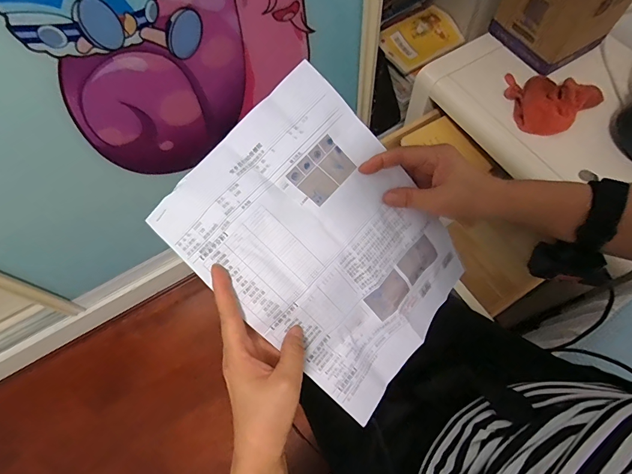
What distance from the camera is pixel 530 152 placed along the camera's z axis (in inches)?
28.21

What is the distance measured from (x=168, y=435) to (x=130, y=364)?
0.702ft

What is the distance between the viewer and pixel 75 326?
103.0cm

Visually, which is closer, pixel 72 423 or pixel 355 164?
pixel 355 164

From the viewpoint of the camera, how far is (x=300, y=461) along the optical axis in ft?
1.68

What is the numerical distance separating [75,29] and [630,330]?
0.95m

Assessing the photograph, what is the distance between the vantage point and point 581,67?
777 millimetres

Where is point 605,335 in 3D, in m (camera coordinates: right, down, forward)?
(0.484, 0.165, 0.615)

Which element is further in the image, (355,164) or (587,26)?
(587,26)

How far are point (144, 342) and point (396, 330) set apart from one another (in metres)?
0.89

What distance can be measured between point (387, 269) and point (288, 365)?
134 mm

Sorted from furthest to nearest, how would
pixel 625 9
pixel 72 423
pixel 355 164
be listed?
pixel 72 423 > pixel 625 9 > pixel 355 164

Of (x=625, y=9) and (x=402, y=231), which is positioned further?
(x=625, y=9)

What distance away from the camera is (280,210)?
0.34m

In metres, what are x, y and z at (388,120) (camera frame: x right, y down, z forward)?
(0.240, -0.385, 1.242)

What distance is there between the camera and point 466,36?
120.5 cm

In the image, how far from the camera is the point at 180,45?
0.61 meters

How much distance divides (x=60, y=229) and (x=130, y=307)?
0.30 m

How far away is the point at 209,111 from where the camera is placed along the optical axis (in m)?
0.75

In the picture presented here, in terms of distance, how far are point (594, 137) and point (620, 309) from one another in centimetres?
34.3

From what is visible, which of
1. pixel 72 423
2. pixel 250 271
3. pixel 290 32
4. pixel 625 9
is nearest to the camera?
pixel 250 271

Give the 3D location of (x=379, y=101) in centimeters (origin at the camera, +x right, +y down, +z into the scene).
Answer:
(20.4, -43.8, 120.7)

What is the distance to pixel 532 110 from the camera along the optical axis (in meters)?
0.73
